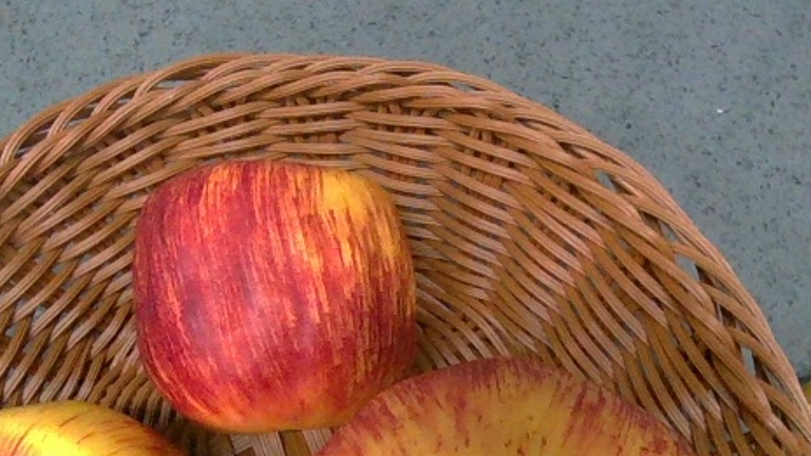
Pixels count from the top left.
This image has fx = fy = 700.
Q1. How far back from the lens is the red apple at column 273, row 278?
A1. approximately 15.1 centimeters

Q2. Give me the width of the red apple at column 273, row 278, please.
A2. approximately 6.6 centimeters

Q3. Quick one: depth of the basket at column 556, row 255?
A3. approximately 19.9 centimeters

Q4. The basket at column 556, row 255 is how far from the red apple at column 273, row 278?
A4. approximately 8.5 centimeters

